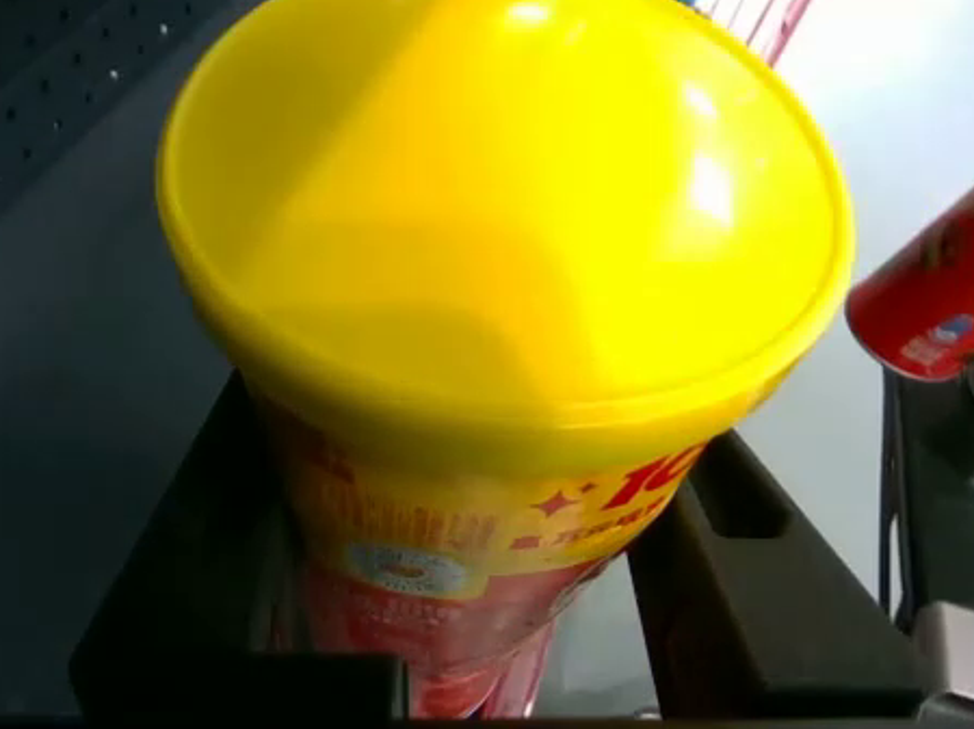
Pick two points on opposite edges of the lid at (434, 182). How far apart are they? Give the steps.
Real size ≈ 6.5 cm
Endpoints: (161, 163), (850, 213)
Size in pixels = √((850 − 161)² + (213 − 163)²) = 691 px
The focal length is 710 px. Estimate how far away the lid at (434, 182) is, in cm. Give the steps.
Distance = focal length × real size ÷ size in pixels = 710 × 6.5 ÷ 691 = 6.7 cm
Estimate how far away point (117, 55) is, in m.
0.391
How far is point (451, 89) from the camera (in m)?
0.072
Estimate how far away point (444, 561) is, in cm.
7.6
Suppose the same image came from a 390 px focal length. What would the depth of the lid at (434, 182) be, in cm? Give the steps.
Distance = focal length × real size ÷ size in pixels = 390 × 6.5 ÷ 691 = 3.7 cm
